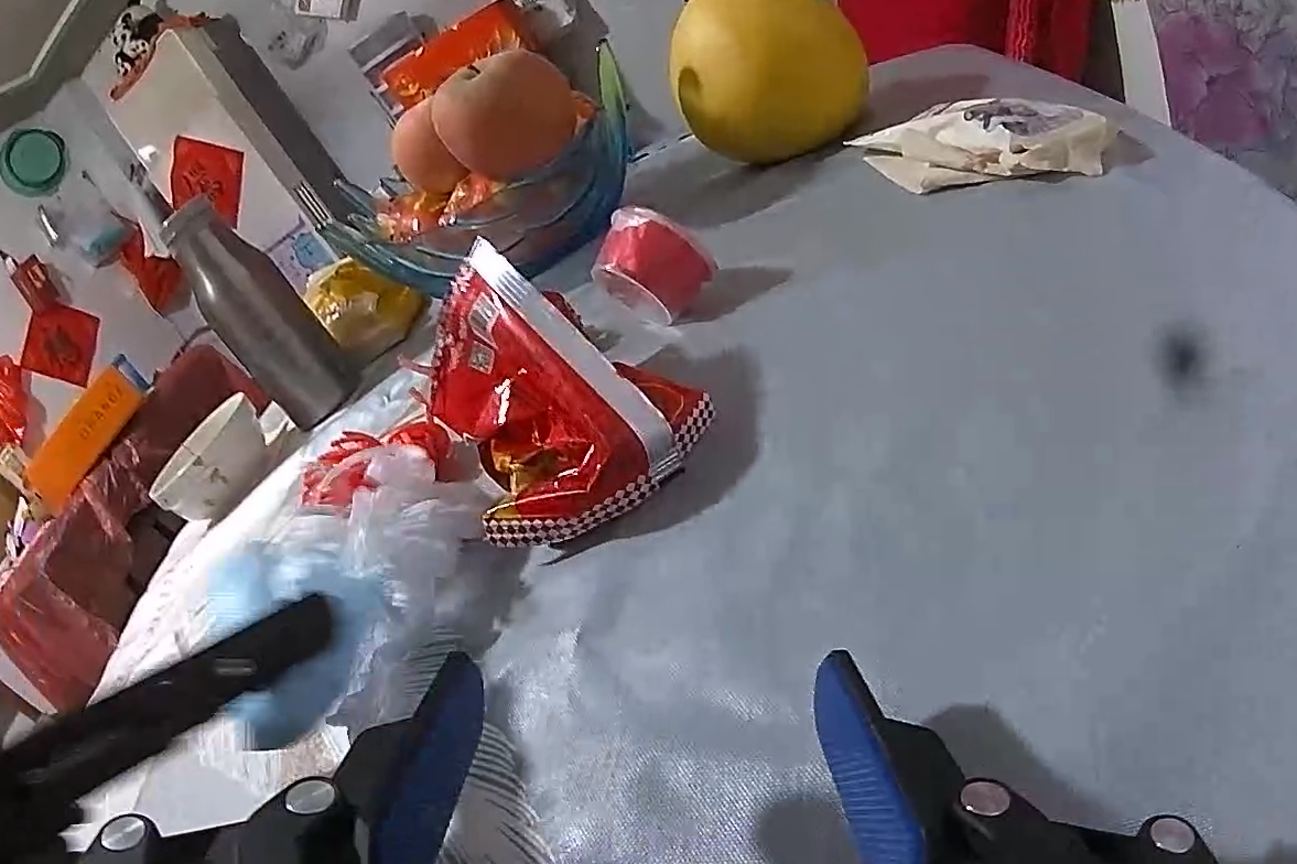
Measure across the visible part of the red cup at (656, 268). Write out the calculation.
True span ≈ 4.8 cm
Opposite edges: (607, 233), (696, 297)
Span in the image = sqrt((696 - 607)^2 + (297 - 233)^2) = 110 px
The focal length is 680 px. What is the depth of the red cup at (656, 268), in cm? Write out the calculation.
Distance from the camera = focal length * true span / span in the image = 680 * 4.8 / 110 = 29.7 cm
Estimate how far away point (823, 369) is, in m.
0.221
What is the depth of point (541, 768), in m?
0.164
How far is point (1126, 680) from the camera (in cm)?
10.6
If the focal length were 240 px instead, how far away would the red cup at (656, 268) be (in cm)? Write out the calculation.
Distance from the camera = focal length * true span / span in the image = 240 * 4.8 / 110 = 10.5 cm
